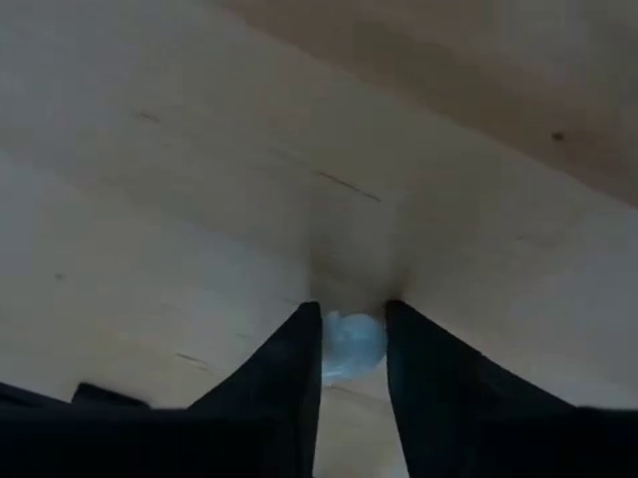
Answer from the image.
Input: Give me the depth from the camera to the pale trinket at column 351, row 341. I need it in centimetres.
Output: 9.8 cm
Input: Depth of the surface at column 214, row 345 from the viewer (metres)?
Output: 0.109 m
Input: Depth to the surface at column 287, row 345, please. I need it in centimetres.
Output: 7.7 cm
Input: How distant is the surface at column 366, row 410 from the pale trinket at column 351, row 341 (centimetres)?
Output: 3.5 cm
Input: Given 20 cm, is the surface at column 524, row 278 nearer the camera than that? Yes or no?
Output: yes
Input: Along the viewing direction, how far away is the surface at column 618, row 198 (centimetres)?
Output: 7.7 cm
